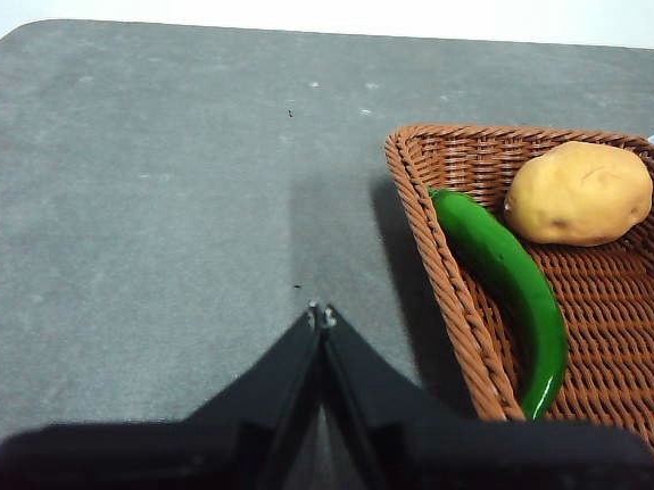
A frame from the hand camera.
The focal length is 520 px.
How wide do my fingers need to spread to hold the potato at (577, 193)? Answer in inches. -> About 3.3 inches across.
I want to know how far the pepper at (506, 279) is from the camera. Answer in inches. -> Approximately 10.8 inches.
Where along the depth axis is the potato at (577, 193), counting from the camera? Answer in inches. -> Depth: 11.7 inches.
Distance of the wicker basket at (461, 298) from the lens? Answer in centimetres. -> The depth is 21.4 centimetres.
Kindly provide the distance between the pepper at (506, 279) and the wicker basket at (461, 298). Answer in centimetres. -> Close to 7.4 centimetres.
